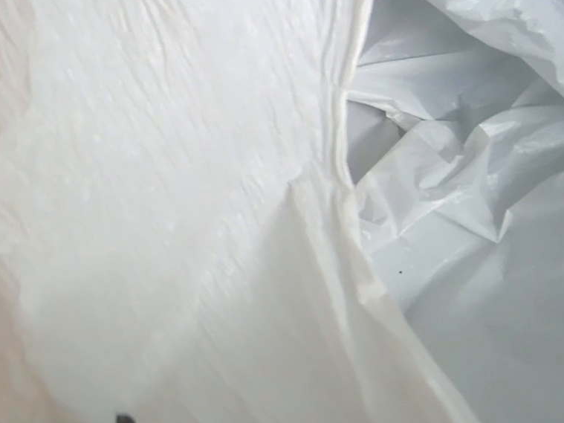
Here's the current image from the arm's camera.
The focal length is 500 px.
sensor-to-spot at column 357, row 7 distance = 12.4 centimetres.
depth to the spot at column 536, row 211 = 23.6 centimetres.
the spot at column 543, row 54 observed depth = 19.7 centimetres.
